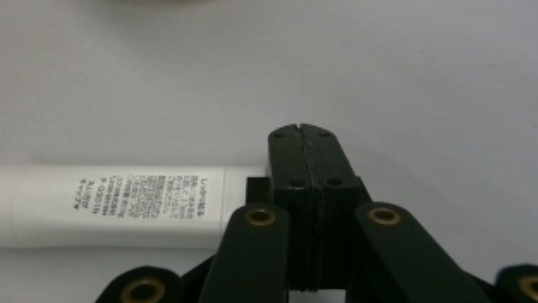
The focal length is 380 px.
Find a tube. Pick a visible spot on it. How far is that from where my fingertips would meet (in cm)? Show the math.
Where the fingertips would meet: pixel (295, 152), depth ~ 11.2 cm
Tube: pixel (90, 204), depth ~ 10.8 cm
Forward = object depth - fingertip depth = 10.8 - 11.2 = -0.4 cm
Right of the fingertips ~ -6.0 cm
Down from the fingertips ~ 1.5 cm
Straight-line distance = sqrt(forward**2 + right**2 + down**2) = sqrt((-0.4)**2 + (-6.0)**2 + 1.5**2) = 6.2 cm
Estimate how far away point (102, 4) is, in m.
0.17
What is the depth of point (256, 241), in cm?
6.3
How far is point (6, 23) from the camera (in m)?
0.16
